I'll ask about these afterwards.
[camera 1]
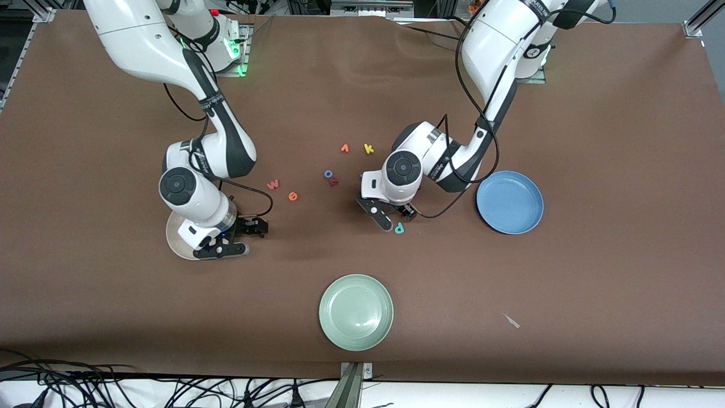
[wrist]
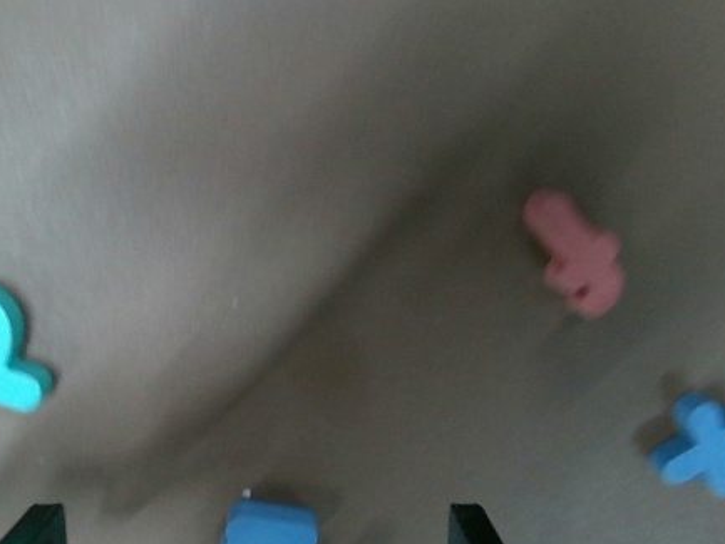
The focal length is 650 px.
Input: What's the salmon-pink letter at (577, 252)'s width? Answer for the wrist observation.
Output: 2 centimeters.
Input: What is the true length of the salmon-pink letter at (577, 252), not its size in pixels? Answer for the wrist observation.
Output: 3 centimeters.
